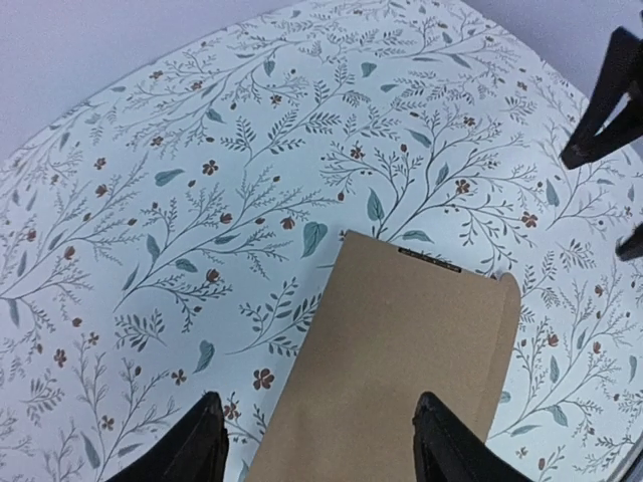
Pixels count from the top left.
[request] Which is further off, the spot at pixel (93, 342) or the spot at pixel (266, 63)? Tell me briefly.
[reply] The spot at pixel (266, 63) sits farther back.
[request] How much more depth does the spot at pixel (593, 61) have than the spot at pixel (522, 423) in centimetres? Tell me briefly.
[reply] The spot at pixel (593, 61) sits 14.7 centimetres further back.
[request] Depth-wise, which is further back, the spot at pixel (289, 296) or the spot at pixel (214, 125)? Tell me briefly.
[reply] That's the spot at pixel (214, 125).
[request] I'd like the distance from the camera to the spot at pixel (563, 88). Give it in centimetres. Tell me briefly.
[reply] I'd estimate 37.0 centimetres.
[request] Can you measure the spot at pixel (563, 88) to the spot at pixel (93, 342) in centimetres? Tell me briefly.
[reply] Close to 63.6 centimetres.
